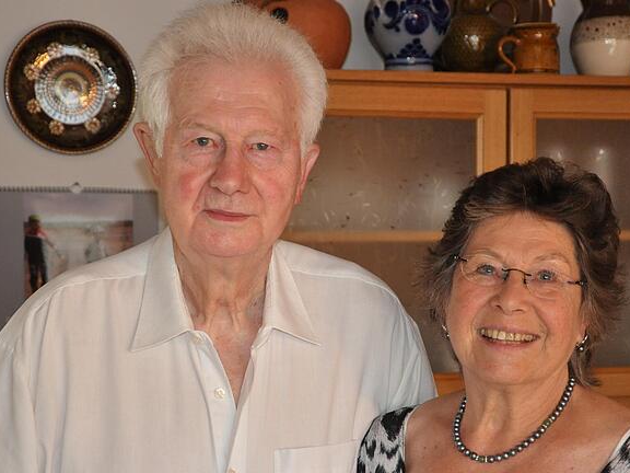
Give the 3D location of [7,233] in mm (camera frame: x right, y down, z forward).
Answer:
(-834, -7, 2691)

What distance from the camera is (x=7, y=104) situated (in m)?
2.69

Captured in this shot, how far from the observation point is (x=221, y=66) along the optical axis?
146 cm

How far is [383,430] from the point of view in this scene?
5.19 feet

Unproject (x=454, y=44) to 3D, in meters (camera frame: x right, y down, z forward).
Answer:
(0.35, -0.49, 2.50)

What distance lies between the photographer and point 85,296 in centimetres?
152

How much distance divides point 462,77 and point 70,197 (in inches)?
44.1

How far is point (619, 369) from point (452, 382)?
443mm

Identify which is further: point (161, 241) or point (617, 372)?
point (617, 372)

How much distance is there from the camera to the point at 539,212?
1.41 meters

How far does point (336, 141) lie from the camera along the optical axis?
246cm

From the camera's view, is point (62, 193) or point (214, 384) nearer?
point (214, 384)

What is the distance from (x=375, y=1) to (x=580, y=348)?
132cm

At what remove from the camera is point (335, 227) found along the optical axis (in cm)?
248

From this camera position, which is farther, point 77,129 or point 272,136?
point 77,129

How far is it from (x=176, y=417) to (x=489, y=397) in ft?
1.54

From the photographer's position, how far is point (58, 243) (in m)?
2.73

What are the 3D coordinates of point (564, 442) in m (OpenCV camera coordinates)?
(0.35, 0.29, 1.38)

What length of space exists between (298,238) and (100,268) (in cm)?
96

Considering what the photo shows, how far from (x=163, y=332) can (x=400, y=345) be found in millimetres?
423

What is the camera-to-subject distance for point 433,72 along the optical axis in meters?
2.40
